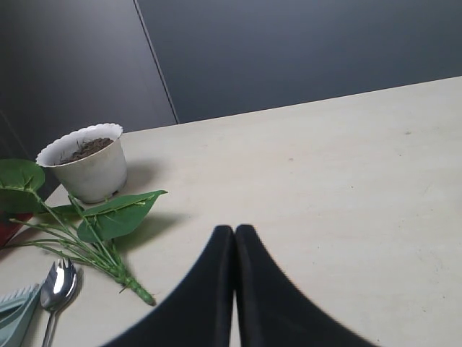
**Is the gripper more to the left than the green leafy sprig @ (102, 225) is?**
no

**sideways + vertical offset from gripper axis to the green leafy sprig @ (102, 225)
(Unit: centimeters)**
left 16.1, then down 16.4

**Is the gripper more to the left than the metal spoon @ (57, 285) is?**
no

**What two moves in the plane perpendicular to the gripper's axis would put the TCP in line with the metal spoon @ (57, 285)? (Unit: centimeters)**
left 19.6, then down 20.5

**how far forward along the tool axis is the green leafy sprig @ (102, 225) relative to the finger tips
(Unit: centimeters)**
28.8

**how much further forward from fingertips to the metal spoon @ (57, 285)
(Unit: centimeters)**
22.7

